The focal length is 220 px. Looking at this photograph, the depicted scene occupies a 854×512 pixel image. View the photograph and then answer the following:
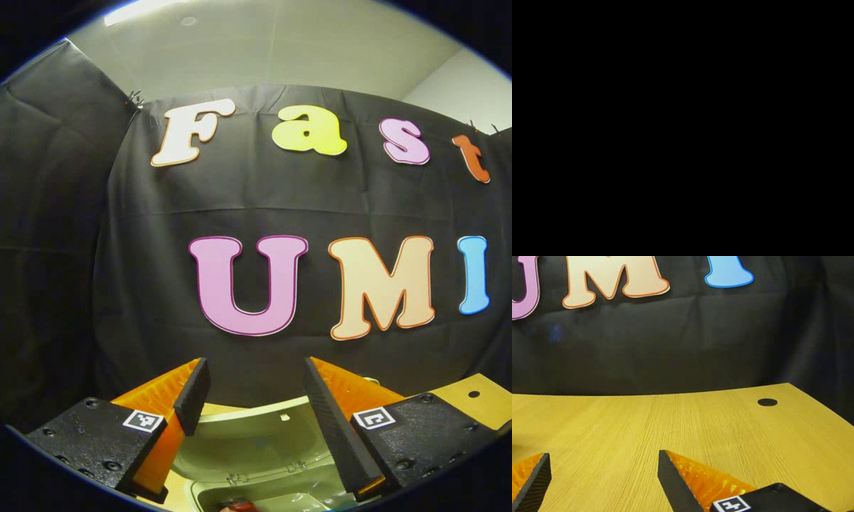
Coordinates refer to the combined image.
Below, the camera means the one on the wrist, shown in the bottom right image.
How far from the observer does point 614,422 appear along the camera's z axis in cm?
52.0

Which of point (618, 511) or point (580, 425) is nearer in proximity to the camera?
point (618, 511)

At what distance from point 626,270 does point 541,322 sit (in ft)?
1.274

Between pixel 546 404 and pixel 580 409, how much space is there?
161 mm

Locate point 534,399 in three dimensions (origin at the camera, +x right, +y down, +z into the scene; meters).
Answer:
(-0.557, 0.082, 0.680)

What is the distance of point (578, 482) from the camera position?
0.283 meters

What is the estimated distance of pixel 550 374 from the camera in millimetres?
704

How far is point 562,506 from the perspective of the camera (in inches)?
8.63

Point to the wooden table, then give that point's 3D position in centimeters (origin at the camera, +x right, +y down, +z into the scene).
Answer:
[645, 434], at (-7.8, 12.9, 46.4)

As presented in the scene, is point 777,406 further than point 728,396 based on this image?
No

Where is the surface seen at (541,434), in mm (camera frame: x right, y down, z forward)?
(-325, 153, 422)

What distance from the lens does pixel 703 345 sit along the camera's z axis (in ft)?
2.255

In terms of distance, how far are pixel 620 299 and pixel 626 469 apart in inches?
22.53

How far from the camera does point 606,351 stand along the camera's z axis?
0.683 metres

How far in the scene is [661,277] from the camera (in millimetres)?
612

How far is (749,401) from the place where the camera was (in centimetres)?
61.9

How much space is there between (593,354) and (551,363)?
0.601 ft

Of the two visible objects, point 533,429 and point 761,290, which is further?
point 761,290
